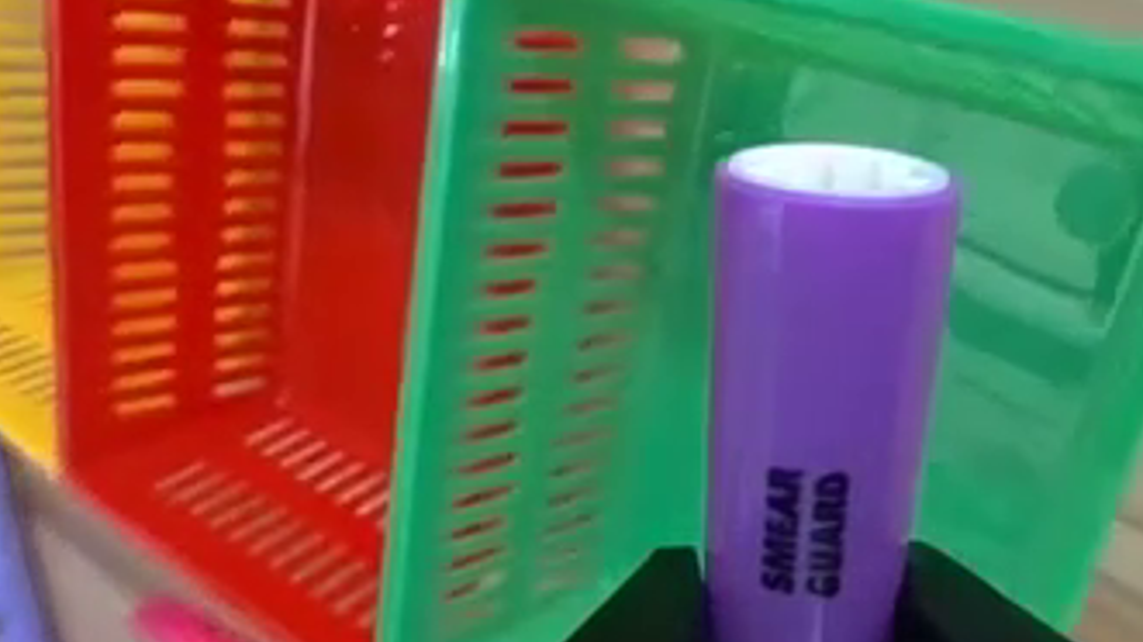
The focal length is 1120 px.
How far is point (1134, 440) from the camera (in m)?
0.128
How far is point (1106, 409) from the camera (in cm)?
12.8
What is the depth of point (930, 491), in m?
0.201
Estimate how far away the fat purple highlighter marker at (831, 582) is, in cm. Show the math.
True size ≈ 1.5 cm
Opposite edges: (707, 577), (900, 585)
Apparent size = √((900 − 707)² + (585 − 577)²) = 193 px
Distance from the camera = focal length × true size ÷ apparent size = 1120 × 1.5 ÷ 193 = 8.7 cm
